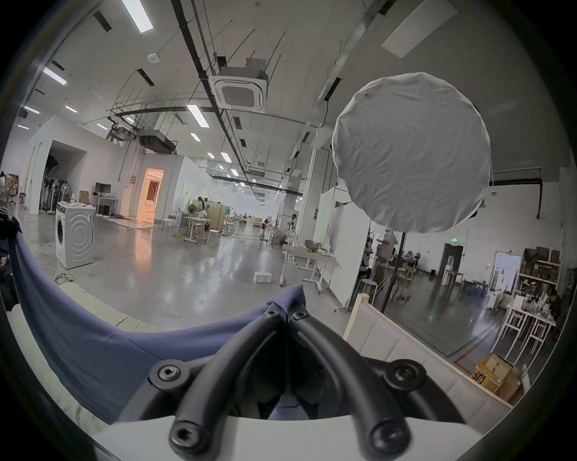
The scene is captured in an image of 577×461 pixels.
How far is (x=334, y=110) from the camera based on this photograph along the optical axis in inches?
152.05

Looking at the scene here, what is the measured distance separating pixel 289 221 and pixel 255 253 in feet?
7.739

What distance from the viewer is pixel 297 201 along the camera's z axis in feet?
23.117

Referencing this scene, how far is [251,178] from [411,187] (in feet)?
23.734

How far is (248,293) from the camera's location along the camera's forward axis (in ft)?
8.153

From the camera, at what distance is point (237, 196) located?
700.5 cm

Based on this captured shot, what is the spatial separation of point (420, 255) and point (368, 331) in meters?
8.753

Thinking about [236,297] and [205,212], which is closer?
[236,297]

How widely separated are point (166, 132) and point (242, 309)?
727.1 cm

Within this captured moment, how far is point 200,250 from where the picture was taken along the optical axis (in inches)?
164.81

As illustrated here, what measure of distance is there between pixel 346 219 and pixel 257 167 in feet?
18.900

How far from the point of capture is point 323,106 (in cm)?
378.3

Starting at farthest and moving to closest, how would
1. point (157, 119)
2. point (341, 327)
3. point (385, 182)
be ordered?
point (157, 119) → point (341, 327) → point (385, 182)

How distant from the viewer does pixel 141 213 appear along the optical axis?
17.670 ft

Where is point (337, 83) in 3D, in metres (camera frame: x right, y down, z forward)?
(1.223, -3.684, 3.113)

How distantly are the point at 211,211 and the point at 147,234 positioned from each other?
2736mm

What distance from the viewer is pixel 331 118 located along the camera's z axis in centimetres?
408.9

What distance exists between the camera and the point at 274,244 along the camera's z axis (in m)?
6.962

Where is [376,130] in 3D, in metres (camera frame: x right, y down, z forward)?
(0.398, -0.456, 0.619)

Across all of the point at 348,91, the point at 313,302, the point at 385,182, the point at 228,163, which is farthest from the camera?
the point at 228,163

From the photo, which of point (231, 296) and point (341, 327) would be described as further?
point (231, 296)

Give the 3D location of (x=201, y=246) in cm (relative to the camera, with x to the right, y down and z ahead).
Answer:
(-254.8, 45.5, 457.7)
